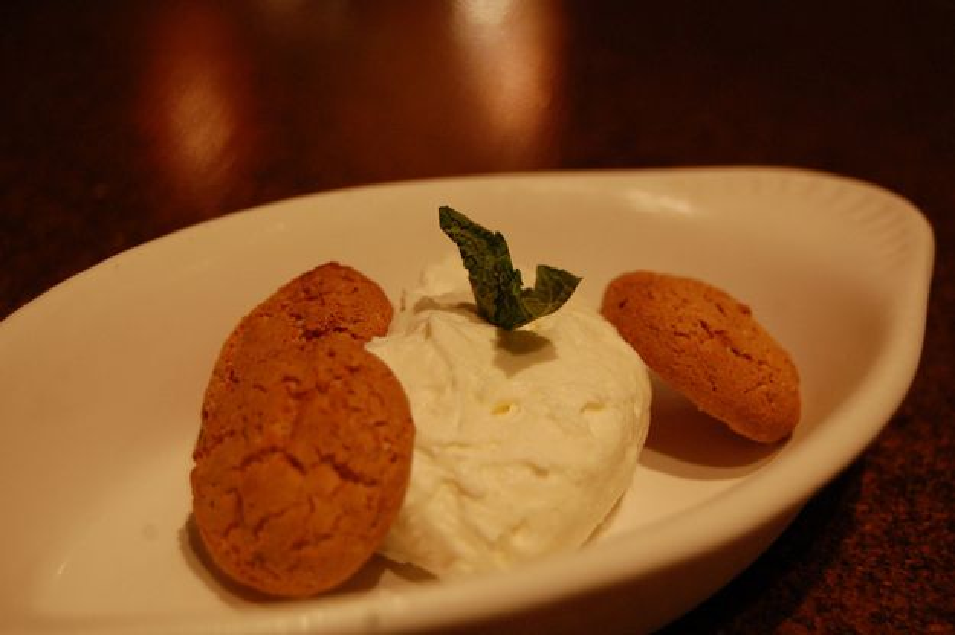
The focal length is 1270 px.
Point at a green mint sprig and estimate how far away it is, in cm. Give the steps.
Pixel: (503, 275)
Opposite edges: (439, 220), (549, 313)
Span in the image = √((549 − 439)² + (313 − 220)²) = 144 px
Physical span ≈ 2.8 cm
Distance = focal length × physical span / span in the image = 1270 × 2.8 / 144 = 24.7 cm
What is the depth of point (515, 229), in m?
0.312
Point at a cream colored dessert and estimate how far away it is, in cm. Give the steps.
Pixel: (508, 428)
Opposite edges: (459, 260), (501, 568)
Span in the image = √((501 − 459)² + (568 − 260)²) = 311 px
Physical span ≈ 5.7 cm
Distance = focal length × physical span / span in the image = 1270 × 5.7 / 311 = 23.3 cm
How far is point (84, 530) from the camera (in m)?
0.250
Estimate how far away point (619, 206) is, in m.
0.314
